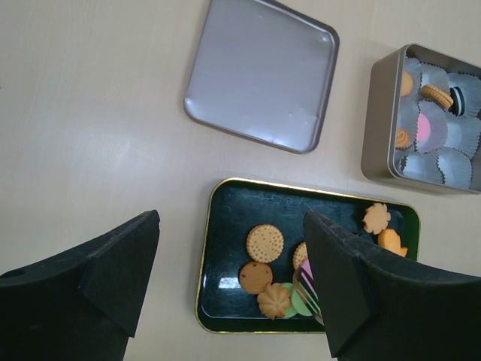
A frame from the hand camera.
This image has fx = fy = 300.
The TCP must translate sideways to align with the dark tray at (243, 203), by 0.7 centimetres right.
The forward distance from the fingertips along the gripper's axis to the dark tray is 13.3 centimetres.
